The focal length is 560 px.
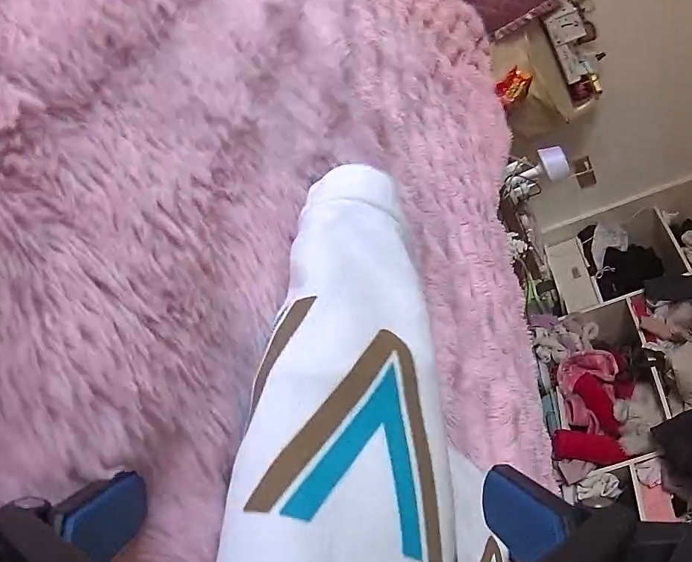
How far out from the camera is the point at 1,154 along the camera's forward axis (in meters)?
0.117

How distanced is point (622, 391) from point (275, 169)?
2.213 meters

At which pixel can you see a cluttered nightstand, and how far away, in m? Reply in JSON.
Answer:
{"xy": [550, 88], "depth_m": 1.862}

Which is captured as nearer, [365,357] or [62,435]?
[62,435]

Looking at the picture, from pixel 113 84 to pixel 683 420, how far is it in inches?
81.77

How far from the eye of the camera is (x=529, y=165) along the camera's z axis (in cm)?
148.3

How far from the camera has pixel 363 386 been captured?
0.182m

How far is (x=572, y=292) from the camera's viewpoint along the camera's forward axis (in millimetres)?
2483

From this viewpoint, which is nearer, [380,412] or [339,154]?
[380,412]

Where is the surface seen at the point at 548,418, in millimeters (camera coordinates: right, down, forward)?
(812, 534, 2053)

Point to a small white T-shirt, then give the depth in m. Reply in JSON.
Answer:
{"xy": [348, 387], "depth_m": 0.179}

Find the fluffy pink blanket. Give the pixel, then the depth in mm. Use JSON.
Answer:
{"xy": [4, 147], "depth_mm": 119}

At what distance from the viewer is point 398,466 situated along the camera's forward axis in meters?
0.170

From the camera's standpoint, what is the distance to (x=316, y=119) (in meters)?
0.327

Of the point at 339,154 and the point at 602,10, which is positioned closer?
the point at 339,154

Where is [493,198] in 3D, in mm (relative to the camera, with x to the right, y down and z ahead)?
(308, -175, 1123)

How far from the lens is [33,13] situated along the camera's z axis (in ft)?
0.459

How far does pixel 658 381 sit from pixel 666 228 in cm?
81.1

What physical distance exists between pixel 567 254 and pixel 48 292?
9.065ft

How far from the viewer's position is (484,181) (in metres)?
1.090
